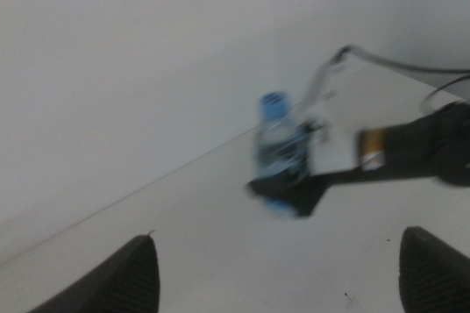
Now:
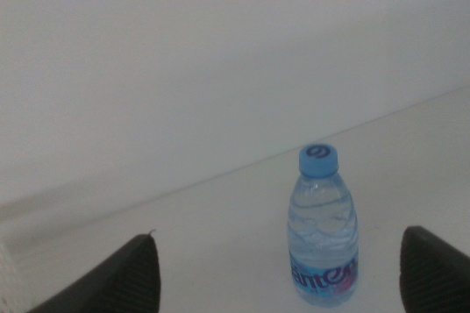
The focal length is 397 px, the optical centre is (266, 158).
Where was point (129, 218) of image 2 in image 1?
[65, 239]
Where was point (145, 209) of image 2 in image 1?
[79, 227]
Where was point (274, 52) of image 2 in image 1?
[180, 76]
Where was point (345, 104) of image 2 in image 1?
[249, 109]
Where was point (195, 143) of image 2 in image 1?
[117, 164]
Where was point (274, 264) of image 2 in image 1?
[200, 263]
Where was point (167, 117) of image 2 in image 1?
[88, 147]
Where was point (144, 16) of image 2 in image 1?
[54, 65]
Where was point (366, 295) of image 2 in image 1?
[274, 277]
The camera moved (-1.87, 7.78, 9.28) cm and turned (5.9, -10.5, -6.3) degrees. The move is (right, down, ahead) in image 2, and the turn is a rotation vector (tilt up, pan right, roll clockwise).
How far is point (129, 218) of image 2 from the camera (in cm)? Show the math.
Match in image 1: (65, 239)
Lens distortion: small
With the camera's turn undone = (65, 239) rotated by (-5.9, 10.5, 6.3) degrees = (137, 257)
Parallax in y = 257 - 218 = 39 px
Pixels from centre = 257 - 158 = 99 px
Depth = (focal length · move down - pixels from centre · move ahead) / parallax = (397 · 7.78 - 99 · 9.28) / 39 = (3088.66 - 918.72) / 39 = 2169.94 / 39 = 55.6 cm
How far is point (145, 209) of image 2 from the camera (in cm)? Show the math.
Match in image 1: (79, 227)
Lens distortion: small
With the camera's turn undone = (79, 227) rotated by (-5.9, 10.5, 6.3) degrees = (151, 248)
Parallax in y = 248 - 209 = 39 px
Pixels from centre = 248 - 158 = 90 px
Depth = (focal length · move down - pixels from centre · move ahead) / parallax = (397 · 7.78 - 90 · 9.28) / 39 = (3088.66 - 835.2) / 39 = 2253.46 / 39 = 57.8 cm
